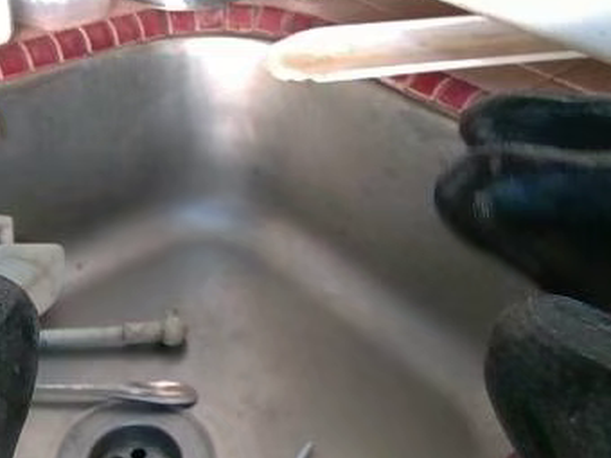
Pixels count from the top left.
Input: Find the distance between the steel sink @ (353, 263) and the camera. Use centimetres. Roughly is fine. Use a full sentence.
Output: Relative to the camera, the steel sink @ (353, 263) sits at a depth of 48 centimetres.
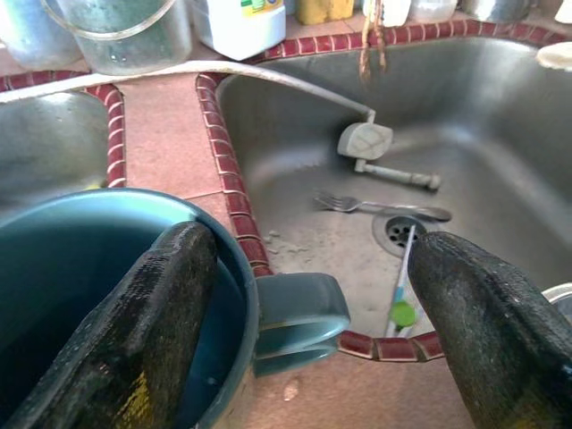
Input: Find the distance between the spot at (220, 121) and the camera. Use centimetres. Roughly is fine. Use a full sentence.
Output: Relative to the camera, the spot at (220, 121) sits at a depth of 31 centimetres.
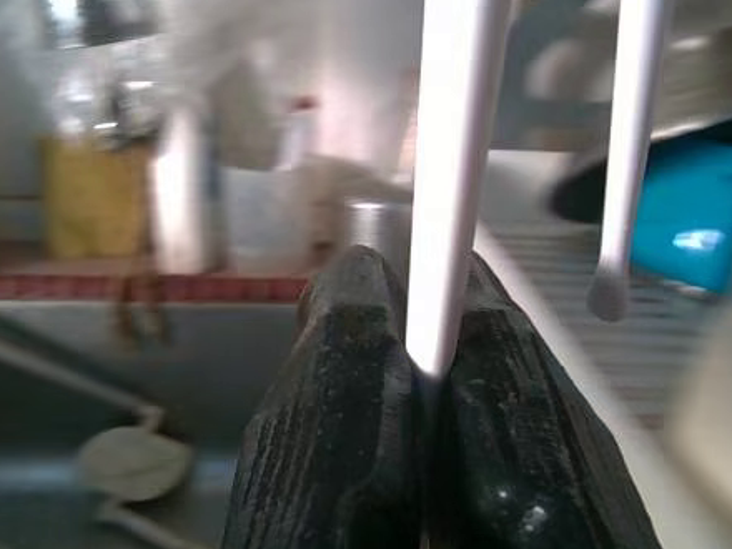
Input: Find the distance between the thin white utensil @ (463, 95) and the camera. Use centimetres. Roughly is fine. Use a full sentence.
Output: Relative to the camera, the thin white utensil @ (463, 95) sits at a depth of 6 centimetres.
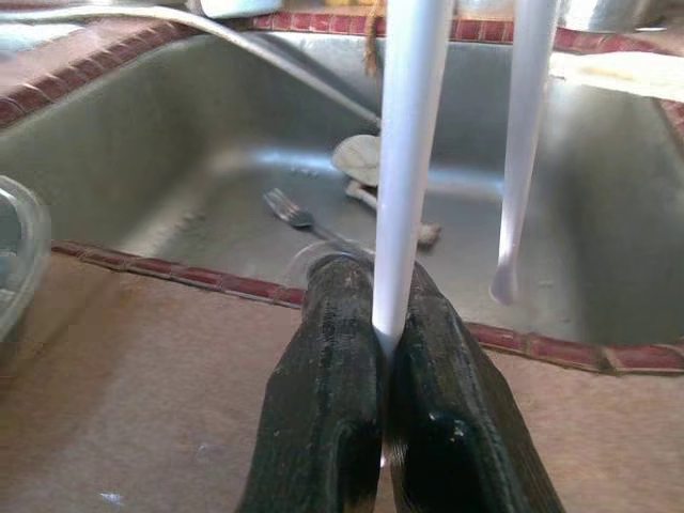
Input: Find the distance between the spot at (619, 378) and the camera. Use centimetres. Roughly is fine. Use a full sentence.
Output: Relative to the camera, the spot at (619, 378) sits at a depth of 12 centimetres.
